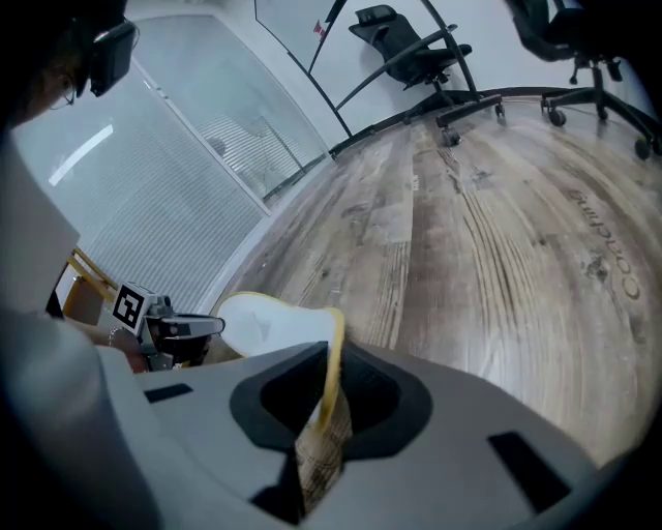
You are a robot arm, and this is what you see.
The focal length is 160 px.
(1) Which of these is closer to the viewer: the point at column 385, row 231 or the point at column 453, row 261?
Solution: That's the point at column 453, row 261.
(2) Which is the more distant of the point at column 442, row 256 and the point at column 309, row 288?
Solution: The point at column 309, row 288 is the farther one.
(3) How far is the point at column 396, row 181 away from the point at column 453, row 261?
Solution: That's roughly 295mm.
(4) I'm trying to figure out how much farther back the point at column 396, row 181 is than the point at column 361, row 254. Any idea?
Solution: Roughly 97mm farther from the camera.
(5) How far is the point at column 442, row 256 to the point at column 309, row 288?
Solution: Approximately 221mm.
(6) Distance, the point at column 304, row 138 to the point at column 385, row 231?
Solution: It comes to 1433mm.
